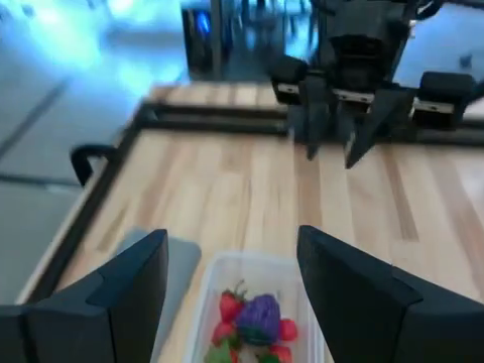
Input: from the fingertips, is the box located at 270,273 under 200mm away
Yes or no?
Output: no
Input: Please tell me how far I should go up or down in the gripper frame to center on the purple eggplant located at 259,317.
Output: 198mm down
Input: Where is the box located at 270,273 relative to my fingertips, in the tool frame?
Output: 83mm right, 207mm down, 277mm forward
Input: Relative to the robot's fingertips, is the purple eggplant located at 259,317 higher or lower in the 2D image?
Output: lower
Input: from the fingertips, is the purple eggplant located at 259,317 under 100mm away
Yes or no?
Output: no
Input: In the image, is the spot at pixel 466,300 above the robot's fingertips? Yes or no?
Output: no
